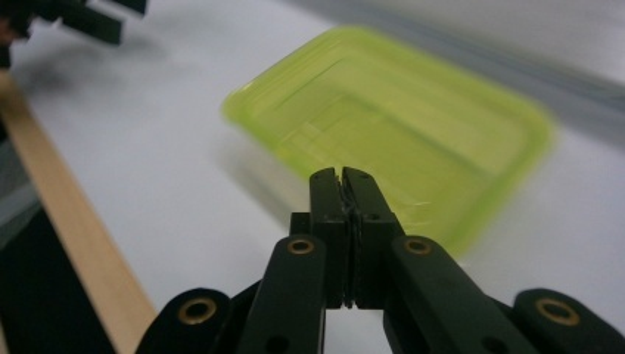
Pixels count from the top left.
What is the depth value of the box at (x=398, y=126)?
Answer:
about 0.229 m
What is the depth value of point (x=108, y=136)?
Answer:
about 0.261 m
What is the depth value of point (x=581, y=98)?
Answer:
about 0.220 m
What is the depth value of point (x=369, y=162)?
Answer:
about 0.215 m
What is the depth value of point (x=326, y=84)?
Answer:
about 0.257 m
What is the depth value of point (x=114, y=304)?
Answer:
about 0.188 m
